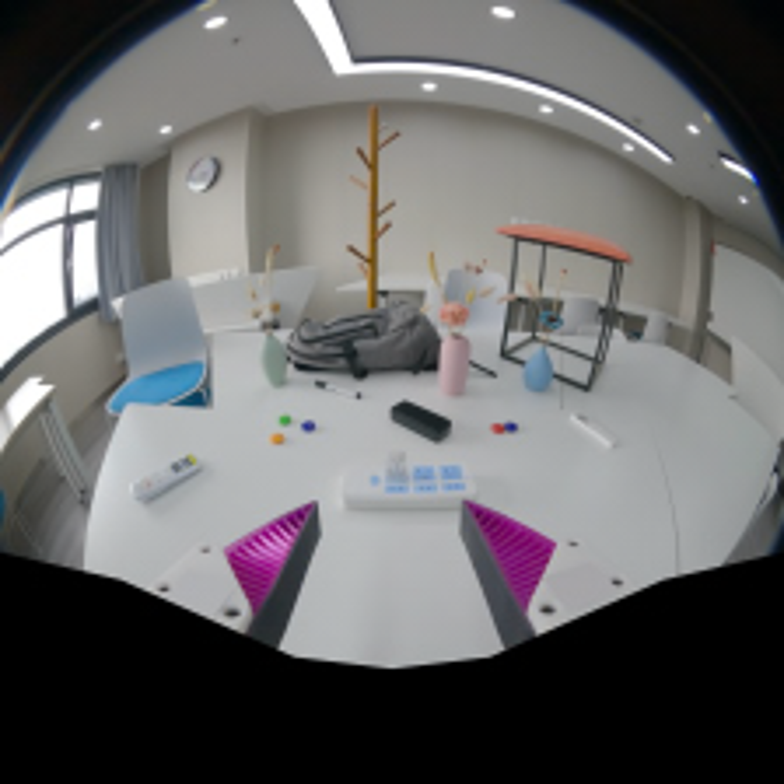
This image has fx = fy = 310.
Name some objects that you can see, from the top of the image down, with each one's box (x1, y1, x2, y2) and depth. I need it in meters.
round wall clock: [186, 158, 220, 192], 1.789 m
blue white chair: [105, 280, 210, 416], 1.042 m
gray backpack: [287, 301, 441, 378], 0.869 m
pink vase: [438, 332, 469, 396], 0.757 m
green vase: [259, 332, 287, 388], 0.780 m
blue vase: [522, 346, 553, 392], 0.793 m
white remote control: [570, 413, 616, 448], 0.659 m
white remote control: [343, 452, 476, 508], 0.470 m
white remote control: [130, 455, 203, 500], 0.413 m

